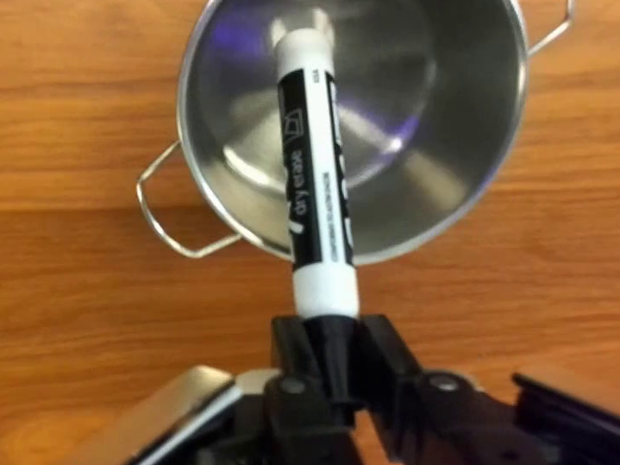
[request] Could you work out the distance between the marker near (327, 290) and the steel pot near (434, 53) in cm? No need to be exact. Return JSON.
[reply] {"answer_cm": 10}
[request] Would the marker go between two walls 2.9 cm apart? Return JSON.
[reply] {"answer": true}
